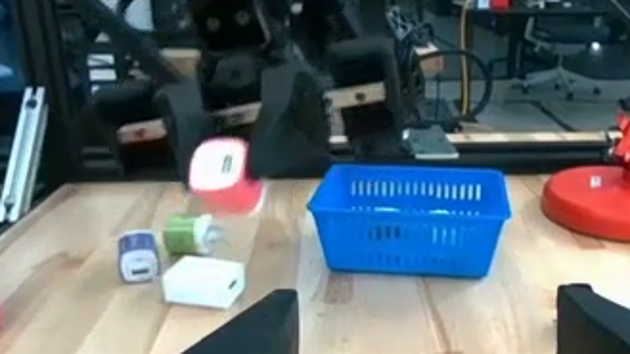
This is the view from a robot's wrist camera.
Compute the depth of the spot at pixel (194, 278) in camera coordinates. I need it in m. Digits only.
0.452
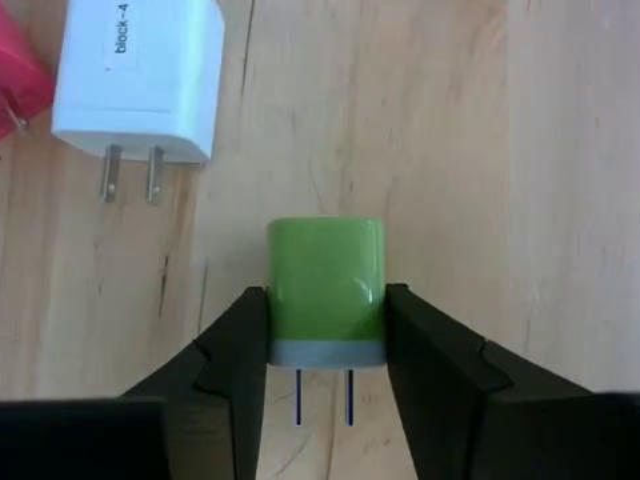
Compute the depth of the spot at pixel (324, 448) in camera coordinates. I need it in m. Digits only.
0.135
